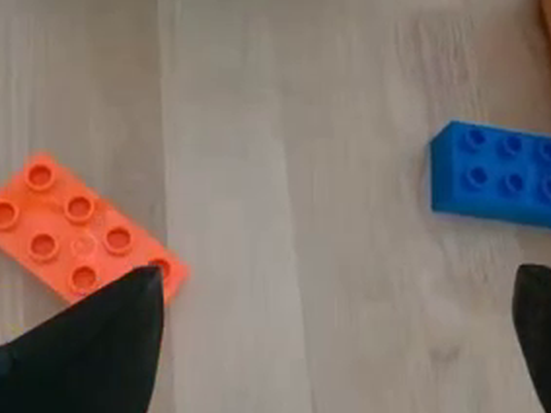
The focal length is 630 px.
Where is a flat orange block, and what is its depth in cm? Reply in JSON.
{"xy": [73, 236], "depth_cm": 19.4}
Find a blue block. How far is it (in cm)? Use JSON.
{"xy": [514, 174], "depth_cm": 23.7}
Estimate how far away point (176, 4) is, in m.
0.253
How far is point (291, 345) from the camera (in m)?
0.217
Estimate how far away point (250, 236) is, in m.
0.227
